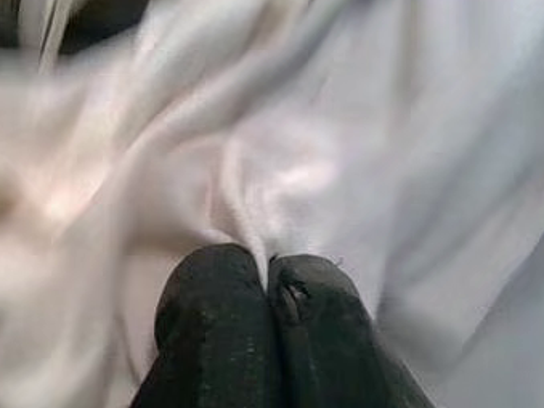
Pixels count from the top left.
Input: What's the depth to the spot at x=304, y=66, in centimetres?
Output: about 14 centimetres
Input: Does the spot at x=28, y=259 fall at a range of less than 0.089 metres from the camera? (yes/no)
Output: no
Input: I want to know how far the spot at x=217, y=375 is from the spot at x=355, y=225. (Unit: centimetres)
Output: about 7 centimetres
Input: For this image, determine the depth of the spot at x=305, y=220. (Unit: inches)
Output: about 5 inches
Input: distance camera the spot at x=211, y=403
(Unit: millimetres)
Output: about 60 millimetres
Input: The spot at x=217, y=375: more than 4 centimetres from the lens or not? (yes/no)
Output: yes
